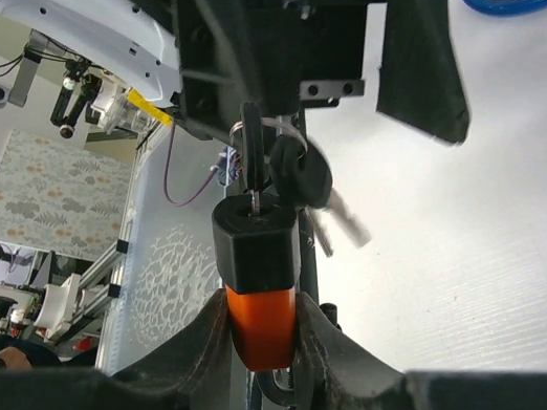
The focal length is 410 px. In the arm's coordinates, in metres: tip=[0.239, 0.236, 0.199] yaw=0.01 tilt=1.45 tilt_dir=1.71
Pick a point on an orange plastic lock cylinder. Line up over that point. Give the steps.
Orange plastic lock cylinder: at (264, 317)
Going straight down, the gripper lands at: (496, 378)
Gap right in the picture ~ 0.022 m (measured parallel to the ground, though from here the point appears left of the landing spot)
Gap up in the picture ~ -0.016 m (measured parallel to the ground, though from here the point appears above the landing spot)
Picture right, in the arm's axes = (cos(yaw), sin(yaw)) = (cos(0.01), sin(0.01)) = (1.000, 0.010)
Picture up, in the arm's axes = (-sin(yaw), cos(yaw)) = (-0.010, 1.000)
Move = gap right * picture right + gap up * picture up = 0.022 * (1.000, 0.010) + (-0.016) * (-0.010, 1.000) = (0.022, -0.016) m
Target = tip + move = (0.239, 0.236) + (0.022, -0.016) = (0.261, 0.220) m
Distance to move = sqrt(0.022**2 + (-0.016)**2) = 0.027 m
Lined up already (within 0.02 m)? 0.027 >= 0.02, so no
